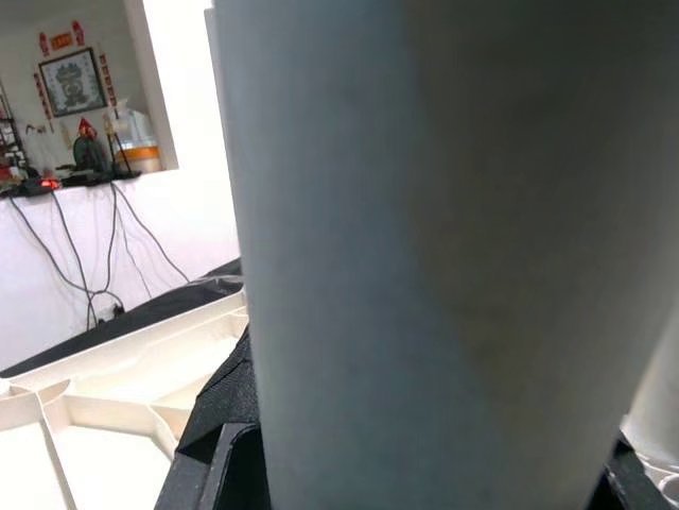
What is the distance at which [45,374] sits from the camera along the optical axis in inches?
15.67

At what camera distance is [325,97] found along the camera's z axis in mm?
42

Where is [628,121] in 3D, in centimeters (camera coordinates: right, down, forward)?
(2.8, -1.2, 4.1)

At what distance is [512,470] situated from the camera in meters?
0.055

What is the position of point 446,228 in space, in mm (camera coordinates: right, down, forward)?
(11, -2, 43)

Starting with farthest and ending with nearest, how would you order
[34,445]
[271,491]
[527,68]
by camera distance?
[34,445], [271,491], [527,68]

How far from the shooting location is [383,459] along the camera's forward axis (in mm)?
55

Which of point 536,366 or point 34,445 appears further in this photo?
point 34,445

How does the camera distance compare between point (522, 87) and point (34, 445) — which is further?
point (34, 445)

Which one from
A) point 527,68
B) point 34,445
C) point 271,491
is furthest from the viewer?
point 34,445

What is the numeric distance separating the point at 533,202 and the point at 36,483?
0.400 meters

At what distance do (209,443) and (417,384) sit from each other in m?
0.035

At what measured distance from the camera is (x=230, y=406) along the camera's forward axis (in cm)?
6.9

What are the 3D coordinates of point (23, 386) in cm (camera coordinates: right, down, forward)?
(-29.1, 12.6, 39.2)

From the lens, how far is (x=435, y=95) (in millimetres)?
40

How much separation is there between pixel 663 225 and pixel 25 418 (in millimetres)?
467

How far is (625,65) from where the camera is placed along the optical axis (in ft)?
0.128

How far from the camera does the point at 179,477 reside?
0.060 meters

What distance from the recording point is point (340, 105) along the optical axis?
4.2 cm

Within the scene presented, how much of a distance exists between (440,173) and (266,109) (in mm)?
20

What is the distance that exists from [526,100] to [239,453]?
6.0 centimetres

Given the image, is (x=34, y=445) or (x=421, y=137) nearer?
(x=421, y=137)
